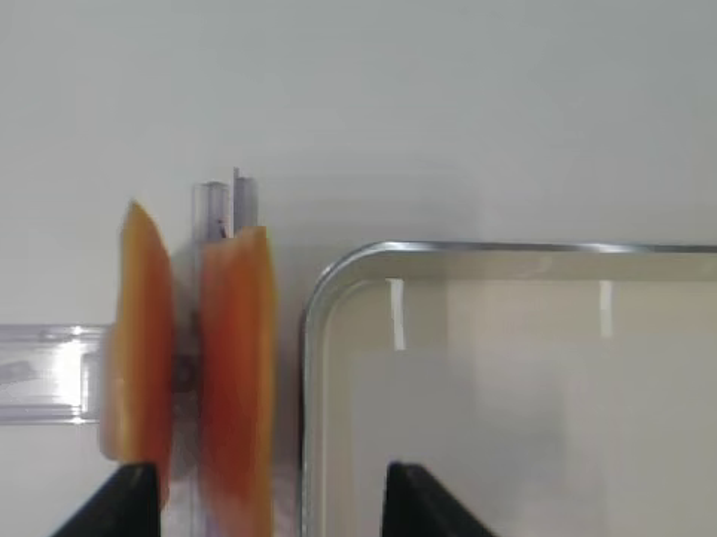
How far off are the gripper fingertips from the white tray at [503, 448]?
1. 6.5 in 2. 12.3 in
1

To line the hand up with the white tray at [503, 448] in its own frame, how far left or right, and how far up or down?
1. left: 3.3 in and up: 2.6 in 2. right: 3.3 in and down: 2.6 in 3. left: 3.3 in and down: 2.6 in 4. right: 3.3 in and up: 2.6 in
2

